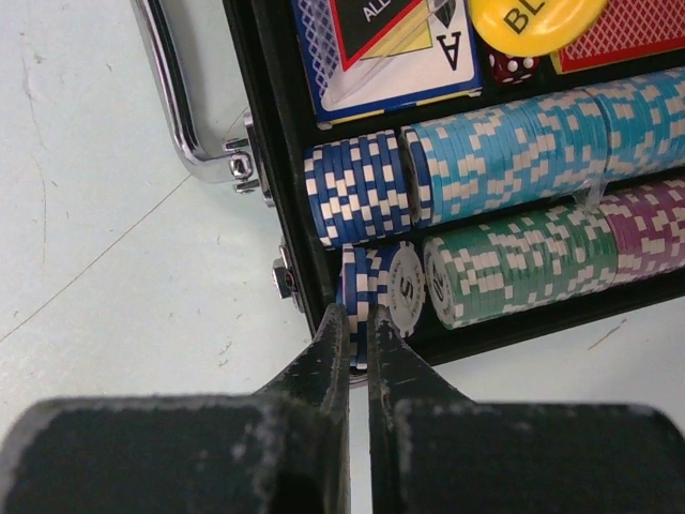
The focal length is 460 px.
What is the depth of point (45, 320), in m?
0.201
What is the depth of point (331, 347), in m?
0.101
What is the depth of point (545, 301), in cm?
18.2
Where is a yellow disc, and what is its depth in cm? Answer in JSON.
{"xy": [527, 27], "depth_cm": 16.1}
